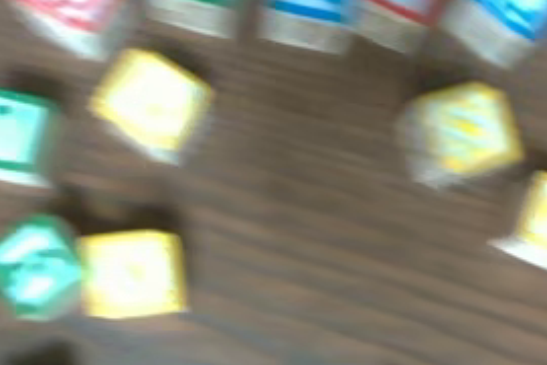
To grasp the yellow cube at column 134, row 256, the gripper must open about 0.036 m.
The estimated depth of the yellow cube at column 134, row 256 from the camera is 0.249 m.
